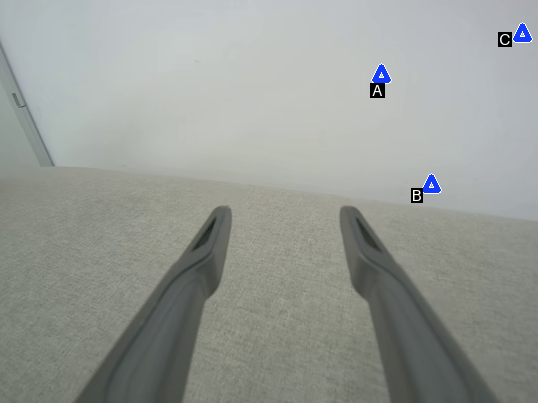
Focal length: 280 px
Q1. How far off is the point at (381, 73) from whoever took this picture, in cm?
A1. 39.5 centimeters

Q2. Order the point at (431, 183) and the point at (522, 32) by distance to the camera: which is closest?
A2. The point at (522, 32)

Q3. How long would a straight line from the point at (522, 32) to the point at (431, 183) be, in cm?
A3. 22.9 centimeters

